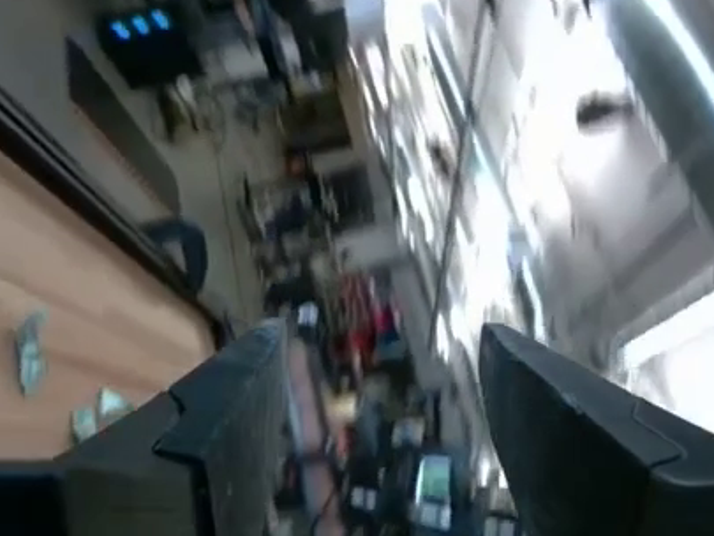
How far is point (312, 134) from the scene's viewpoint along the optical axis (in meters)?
5.05

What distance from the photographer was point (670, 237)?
3082mm

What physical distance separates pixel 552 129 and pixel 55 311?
3787 millimetres

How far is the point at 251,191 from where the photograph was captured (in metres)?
5.14

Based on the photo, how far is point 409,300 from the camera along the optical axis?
4771 mm

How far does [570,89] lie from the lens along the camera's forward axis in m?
3.50

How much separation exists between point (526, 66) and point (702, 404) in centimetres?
229.3

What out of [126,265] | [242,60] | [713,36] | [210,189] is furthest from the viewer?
[210,189]

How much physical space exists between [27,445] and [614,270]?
366.6 cm

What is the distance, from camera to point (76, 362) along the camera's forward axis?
16.50 inches

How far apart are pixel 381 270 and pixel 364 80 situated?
1599 mm

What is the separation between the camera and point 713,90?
263.8cm

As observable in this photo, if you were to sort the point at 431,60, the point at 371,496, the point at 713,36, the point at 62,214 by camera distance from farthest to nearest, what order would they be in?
the point at 431,60 > the point at 713,36 > the point at 371,496 > the point at 62,214

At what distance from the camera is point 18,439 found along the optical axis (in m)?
0.33

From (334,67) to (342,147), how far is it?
80.0 centimetres

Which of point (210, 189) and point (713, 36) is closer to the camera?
point (713, 36)

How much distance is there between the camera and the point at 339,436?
1.97 metres

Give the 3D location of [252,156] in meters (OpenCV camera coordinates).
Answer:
(-0.957, -1.027, 5.191)

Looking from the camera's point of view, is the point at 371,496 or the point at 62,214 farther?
the point at 371,496

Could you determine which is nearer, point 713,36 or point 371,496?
point 371,496

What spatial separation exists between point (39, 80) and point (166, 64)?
52.08 inches

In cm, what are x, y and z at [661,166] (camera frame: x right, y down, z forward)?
(160.8, -53.6, 303.6)

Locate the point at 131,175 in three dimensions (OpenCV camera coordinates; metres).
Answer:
(-1.273, -0.522, 3.161)
